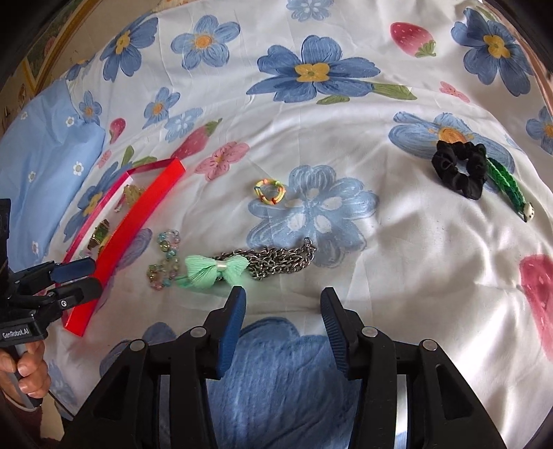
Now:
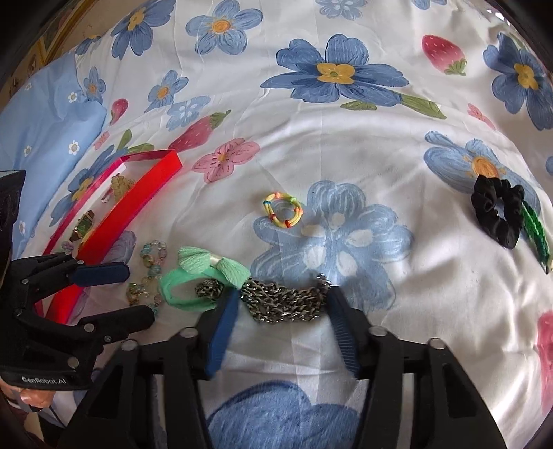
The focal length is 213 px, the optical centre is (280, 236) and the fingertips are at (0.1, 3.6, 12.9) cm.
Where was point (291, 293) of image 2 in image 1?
[280, 251]
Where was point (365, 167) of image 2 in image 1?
[335, 150]
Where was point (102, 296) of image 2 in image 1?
[125, 283]
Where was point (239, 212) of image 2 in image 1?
[236, 199]
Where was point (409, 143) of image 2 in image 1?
[375, 125]
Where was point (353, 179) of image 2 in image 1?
[326, 161]
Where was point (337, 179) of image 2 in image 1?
[312, 163]
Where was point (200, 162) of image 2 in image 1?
[201, 165]
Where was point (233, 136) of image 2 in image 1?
[226, 141]
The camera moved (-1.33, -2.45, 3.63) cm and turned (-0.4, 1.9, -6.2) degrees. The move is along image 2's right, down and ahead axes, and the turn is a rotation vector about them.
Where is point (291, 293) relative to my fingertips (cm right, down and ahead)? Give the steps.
In image 1: (280, 251)
Lens distortion: small
Corrected for the turn = (280, 251) rotated by (0.4, -1.9, 6.2) degrees = (271, 249)
Shift in y = 249 - 293 = -44 px
Pixels from centre = 249 - 236 = 13 px
Depth = (focal length * move down - pixels from centre * move ahead) / shift = (213 * (-2.45) - 13 * 3.63) / (-44) = (-521.85 - 47.19) / (-44) = -569.04 / (-44) = 12.9 cm
Right of the camera = (x - centre x) * depth / focal length = (291 - 280) * 12.9 / 213 = 0.7 cm
Down from the camera = (y - centre y) * depth / focal length = (293 - 236) * 12.9 / 213 = 3.5 cm
From the fingertips = (right, down, depth) - fingertips = (0.7, 3.5, 12.9) - (0.1, 3.6, 12.9) = (0.6, -0.1, 0.0) cm
Would the fingertips close on that exact spot? yes
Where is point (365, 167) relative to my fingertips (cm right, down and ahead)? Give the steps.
In image 1: (335, 150)
Lens distortion: too large to triangulate
Depth by eye ~ 16.9 cm
Right of the camera ~ 7.4 cm
Down from the camera ~ -6.1 cm
From the fingertips = (right, down, depth) - fingertips = (7.4, -6.1, 16.9) - (0.1, 3.6, 12.9) = (7.3, -9.7, 4.0) cm
Would the fingertips close on that exact spot? no
